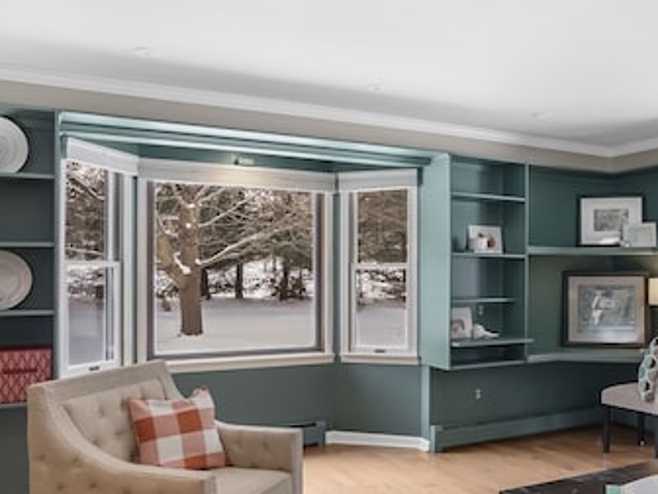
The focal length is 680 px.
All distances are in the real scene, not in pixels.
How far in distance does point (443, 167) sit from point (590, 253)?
1.50m

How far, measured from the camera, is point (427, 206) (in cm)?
516

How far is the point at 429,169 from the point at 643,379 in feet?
7.19

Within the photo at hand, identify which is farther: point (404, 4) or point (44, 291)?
point (44, 291)

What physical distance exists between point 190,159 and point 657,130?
3.55m

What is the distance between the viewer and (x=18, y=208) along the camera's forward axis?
404 cm

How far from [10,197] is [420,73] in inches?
93.8

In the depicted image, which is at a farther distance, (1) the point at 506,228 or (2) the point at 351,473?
(1) the point at 506,228

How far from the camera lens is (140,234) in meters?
4.91

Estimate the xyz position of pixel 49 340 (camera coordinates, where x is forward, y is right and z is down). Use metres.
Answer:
(4.01, -1.54, 0.53)

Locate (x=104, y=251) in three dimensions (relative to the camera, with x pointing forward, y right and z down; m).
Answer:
(4.75, -1.47, 0.04)

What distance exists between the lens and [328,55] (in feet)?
11.8

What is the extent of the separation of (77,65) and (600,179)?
14.1 feet

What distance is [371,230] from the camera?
5419mm

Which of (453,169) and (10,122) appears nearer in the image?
(10,122)

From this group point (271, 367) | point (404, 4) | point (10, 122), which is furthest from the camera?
point (271, 367)

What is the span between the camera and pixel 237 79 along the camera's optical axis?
408 centimetres

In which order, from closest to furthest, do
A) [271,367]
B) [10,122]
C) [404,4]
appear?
[404,4] → [10,122] → [271,367]

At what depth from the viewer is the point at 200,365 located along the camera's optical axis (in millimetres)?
4957

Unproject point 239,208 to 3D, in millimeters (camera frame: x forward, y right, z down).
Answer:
(5252, -650, -283)

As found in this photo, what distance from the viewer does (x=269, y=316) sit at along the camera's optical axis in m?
5.31

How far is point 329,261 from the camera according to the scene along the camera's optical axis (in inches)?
214

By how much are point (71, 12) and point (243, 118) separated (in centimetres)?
145
